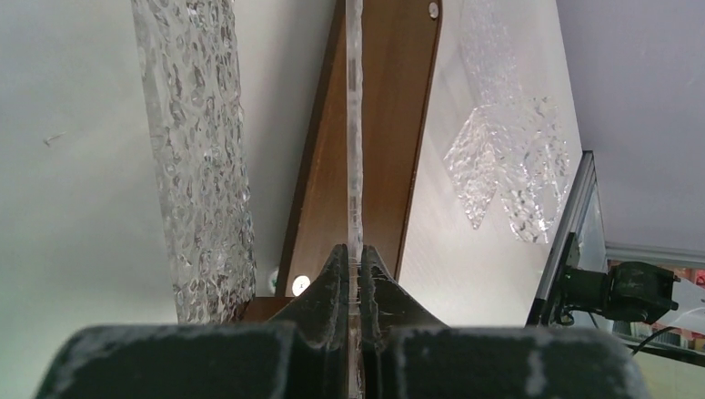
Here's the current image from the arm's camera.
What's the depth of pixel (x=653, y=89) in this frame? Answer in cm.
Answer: ~67.1 centimeters
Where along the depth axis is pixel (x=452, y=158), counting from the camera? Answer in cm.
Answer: ~38.2 centimeters
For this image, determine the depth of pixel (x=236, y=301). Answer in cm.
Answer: ~19.7 centimeters
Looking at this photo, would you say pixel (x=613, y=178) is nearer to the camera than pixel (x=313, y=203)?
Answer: nope
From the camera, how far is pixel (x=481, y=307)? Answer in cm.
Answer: ~44.9 centimeters
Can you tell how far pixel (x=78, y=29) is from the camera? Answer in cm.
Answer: ~15.8 centimeters
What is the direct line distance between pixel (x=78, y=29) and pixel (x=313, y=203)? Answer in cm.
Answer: ~12.8 centimeters
